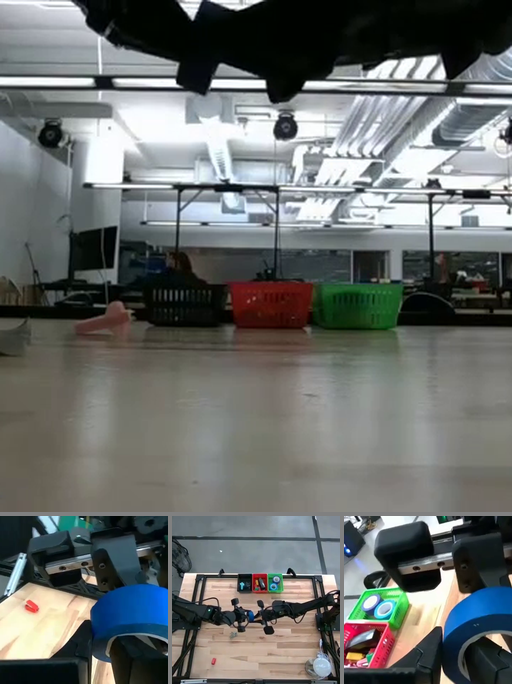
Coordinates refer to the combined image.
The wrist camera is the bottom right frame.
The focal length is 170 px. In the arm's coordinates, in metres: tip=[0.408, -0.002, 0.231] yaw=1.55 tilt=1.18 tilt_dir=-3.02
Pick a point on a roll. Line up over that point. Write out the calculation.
Roll: at (497, 622)
Spot straight below the gripper: (453, 638)
Error right in the picture ≈ 0.027 m
Error up in the picture ≈ -0.014 m (measured in the arm's xy plane; from this camera angle, the point appears above the landing spot)
Picture right, in the arm's axes = (cos(yaw), sin(yaw)) = (cos(1.55), sin(1.55)) = (0.021, 1.000)
Picture up, in the arm's axes = (-sin(yaw), cos(yaw)) = (-1.000, 0.021)
Move = error right × picture right + error up × picture up = 0.027 × (0.021, 1.000) + (-0.014) × (-1.000, 0.021) = (0.015, 0.027) m
New position = tip + move = (0.408, -0.002) + (0.015, 0.027) = (0.423, 0.025) m
Distance to move = √(0.015² + 0.027²) = 0.031 m
Lined up to begin with (within 0.02 m)? 0.031 ≥ 0.02, so no
